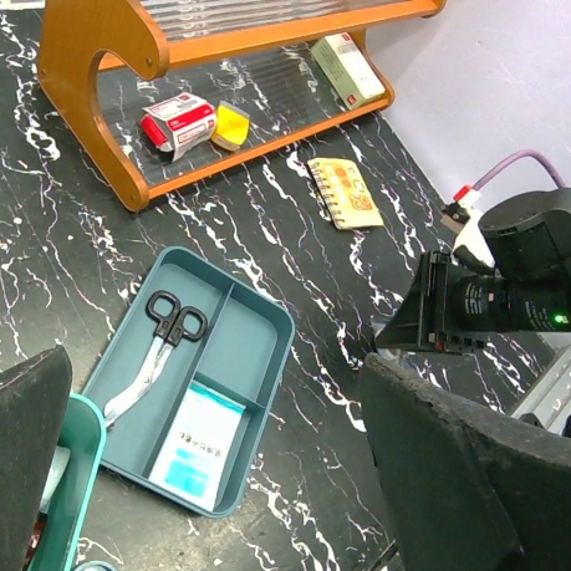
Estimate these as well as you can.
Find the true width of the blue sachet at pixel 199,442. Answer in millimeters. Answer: Close to 58mm.
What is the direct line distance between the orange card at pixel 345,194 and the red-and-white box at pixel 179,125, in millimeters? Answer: About 241mm apart.
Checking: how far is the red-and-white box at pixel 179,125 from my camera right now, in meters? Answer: About 0.527m.
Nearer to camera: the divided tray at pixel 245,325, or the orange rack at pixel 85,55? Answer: The orange rack, it seems.
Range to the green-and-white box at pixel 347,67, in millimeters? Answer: Roughly 707mm from the viewpoint.
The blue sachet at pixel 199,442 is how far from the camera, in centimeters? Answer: 43.1cm from the camera.
